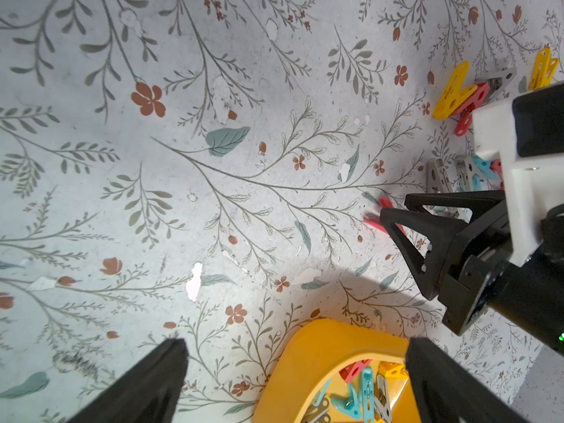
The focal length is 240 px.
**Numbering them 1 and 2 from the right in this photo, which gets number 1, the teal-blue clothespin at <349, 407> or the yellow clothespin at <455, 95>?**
the yellow clothespin

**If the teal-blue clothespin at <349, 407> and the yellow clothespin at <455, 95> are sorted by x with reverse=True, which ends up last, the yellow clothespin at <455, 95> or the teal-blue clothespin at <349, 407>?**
the teal-blue clothespin

